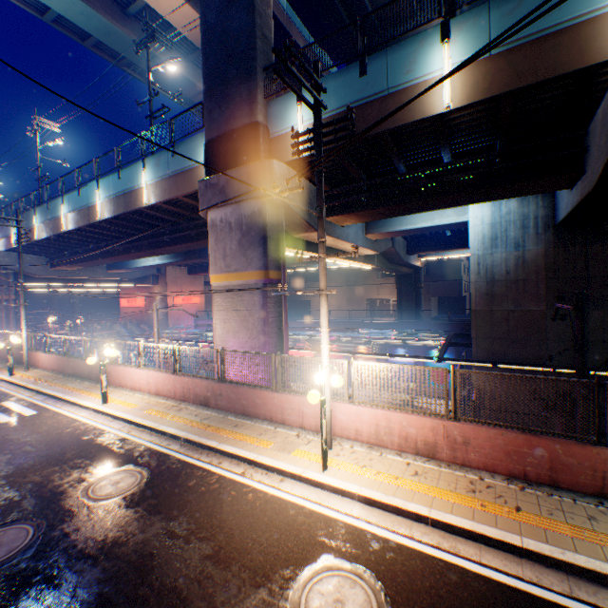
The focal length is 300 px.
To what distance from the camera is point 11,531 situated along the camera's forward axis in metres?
5.74

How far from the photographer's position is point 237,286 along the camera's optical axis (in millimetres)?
12586

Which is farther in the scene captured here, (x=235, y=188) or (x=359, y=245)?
(x=359, y=245)

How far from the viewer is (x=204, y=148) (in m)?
13.2

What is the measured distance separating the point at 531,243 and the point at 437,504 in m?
14.5

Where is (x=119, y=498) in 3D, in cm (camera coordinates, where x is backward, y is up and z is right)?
(-661, -422, -402)

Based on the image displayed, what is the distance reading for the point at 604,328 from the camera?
13812 millimetres

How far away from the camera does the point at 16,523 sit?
19.5ft

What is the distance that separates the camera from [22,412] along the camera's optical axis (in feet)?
39.8

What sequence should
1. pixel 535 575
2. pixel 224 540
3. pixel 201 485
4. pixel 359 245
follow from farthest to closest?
1. pixel 359 245
2. pixel 201 485
3. pixel 224 540
4. pixel 535 575

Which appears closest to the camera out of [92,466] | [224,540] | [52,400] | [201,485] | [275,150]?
[224,540]

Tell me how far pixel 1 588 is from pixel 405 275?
3913 cm

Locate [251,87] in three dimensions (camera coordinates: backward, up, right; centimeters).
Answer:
(-1183, 841, -205)

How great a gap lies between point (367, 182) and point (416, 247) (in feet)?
55.9

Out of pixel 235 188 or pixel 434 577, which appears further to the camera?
pixel 235 188

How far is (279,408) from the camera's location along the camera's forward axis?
31.5ft

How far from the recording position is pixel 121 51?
23.0 meters

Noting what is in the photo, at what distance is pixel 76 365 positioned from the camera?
16797mm

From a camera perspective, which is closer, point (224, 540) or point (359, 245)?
point (224, 540)

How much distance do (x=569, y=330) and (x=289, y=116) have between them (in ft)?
52.2

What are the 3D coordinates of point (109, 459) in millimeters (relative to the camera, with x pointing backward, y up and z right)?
(-8273, -4227, -5287)

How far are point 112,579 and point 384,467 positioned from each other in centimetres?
538

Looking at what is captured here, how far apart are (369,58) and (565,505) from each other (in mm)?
12907
